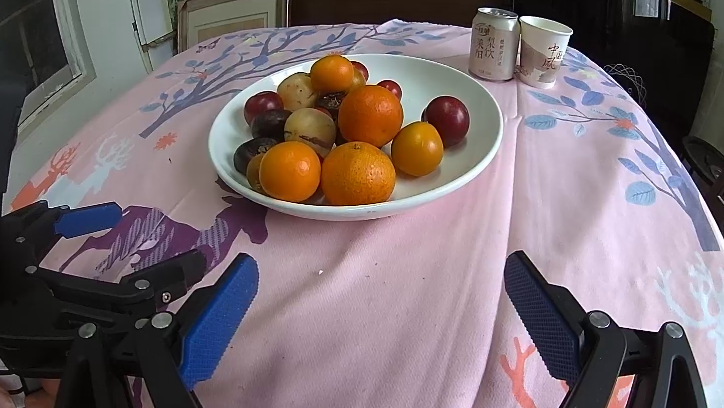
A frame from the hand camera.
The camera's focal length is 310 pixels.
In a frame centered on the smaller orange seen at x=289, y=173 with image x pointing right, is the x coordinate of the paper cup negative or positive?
positive
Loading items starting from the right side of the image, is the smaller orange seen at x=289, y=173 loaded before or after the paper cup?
after
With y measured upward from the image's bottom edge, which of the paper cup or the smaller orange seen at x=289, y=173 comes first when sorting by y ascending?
the smaller orange
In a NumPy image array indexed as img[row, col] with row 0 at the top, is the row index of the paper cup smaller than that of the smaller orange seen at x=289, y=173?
yes
